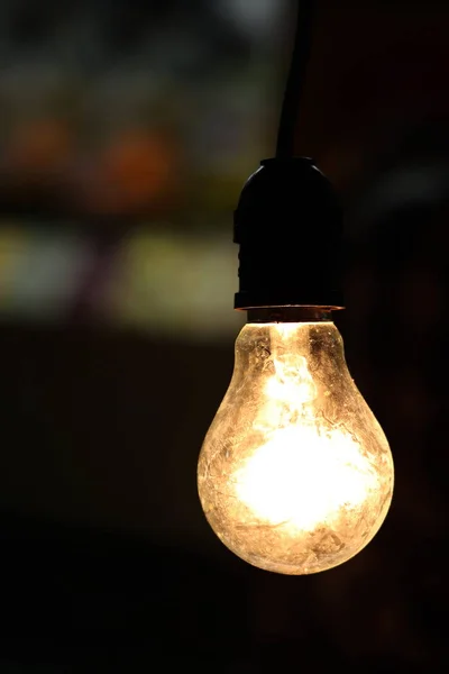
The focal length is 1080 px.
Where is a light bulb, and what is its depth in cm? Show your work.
Position in the image: (294, 452)
Opposite edges: (287, 324), (299, 573)
Span in the image = √((299 − 287)² + (573 − 324)²) = 249 px
Real span ≈ 7.8 cm
Depth = focal length × real span ÷ span in the image = 1080 × 7.8 ÷ 249 = 33.8 cm
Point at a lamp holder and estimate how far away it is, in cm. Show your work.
Position in the image: (289, 237)
Opposite edges: (286, 157), (291, 306)
Span in the image = √((291 − 286)² + (306 − 157)²) = 149 px
Real span ≈ 4.6 cm
Depth = focal length × real span ÷ span in the image = 1080 × 4.6 ÷ 149 = 33.3 cm
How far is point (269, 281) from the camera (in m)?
0.333
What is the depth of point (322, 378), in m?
0.350
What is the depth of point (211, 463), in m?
0.347
